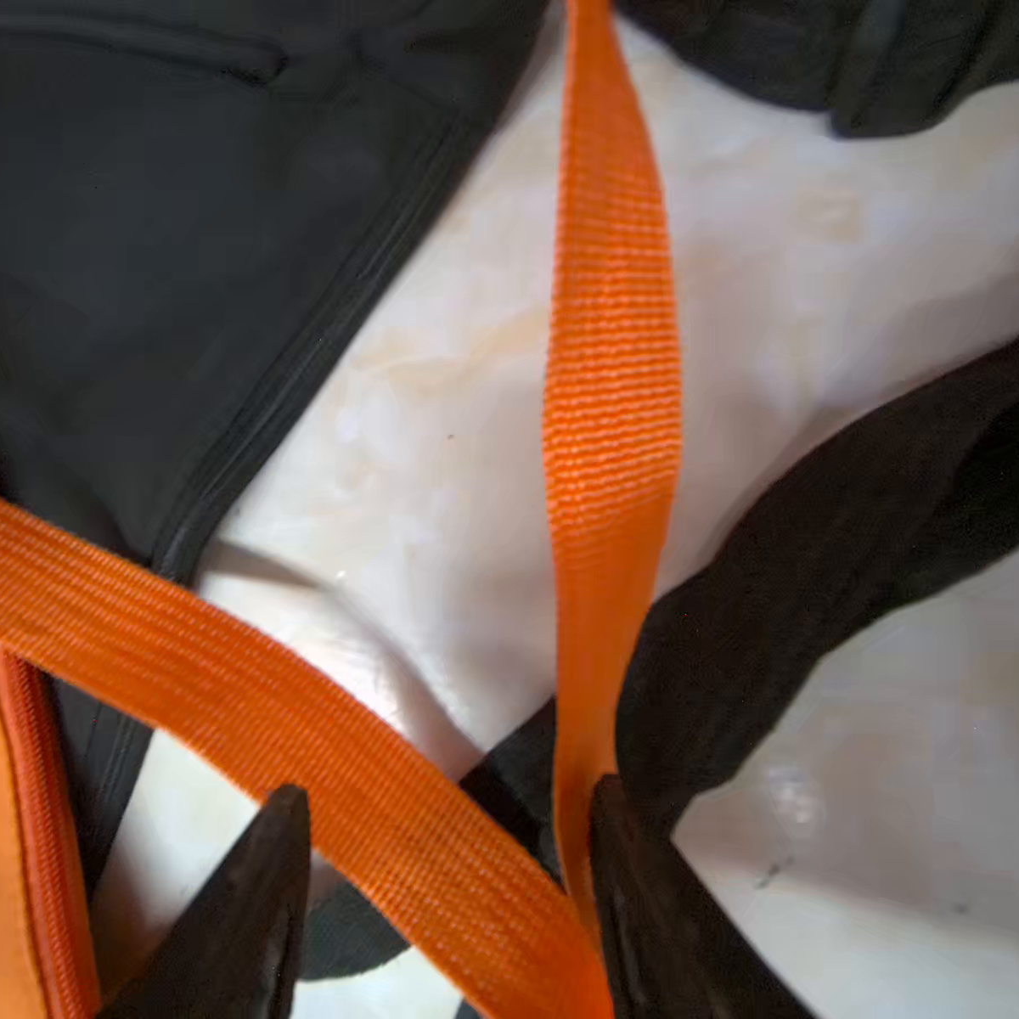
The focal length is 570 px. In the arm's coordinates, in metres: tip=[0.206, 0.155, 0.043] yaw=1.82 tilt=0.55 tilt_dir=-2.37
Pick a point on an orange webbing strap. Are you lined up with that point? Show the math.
Orange webbing strap: at (615, 341)
Where the gripper would land: (497, 735)
Offset right in the image ≈ 0.026 m
Offset up in the image ≈ 0.076 m
Image right, in the arm's axes = (cos(yaw), sin(yaw)) = (cos(1.82), sin(1.82)) = (-0.247, 0.969)
Image up, in the arm's axes = (-sin(yaw), cos(yaw)) = (-0.969, -0.247)
Move = offset right × image right + offset up × image up = 0.026 × (-0.247, 0.969) + 0.076 × (-0.969, -0.247) = (-0.080, 0.006) m
New position = tip + move = (0.206, 0.155) + (-0.080, 0.006) = (0.126, 0.161) m
Distance to move = √((-0.080)² + 0.006²) = 0.080 m
Lined up (within 0.02 m)? 0.080 ≥ 0.02, so no
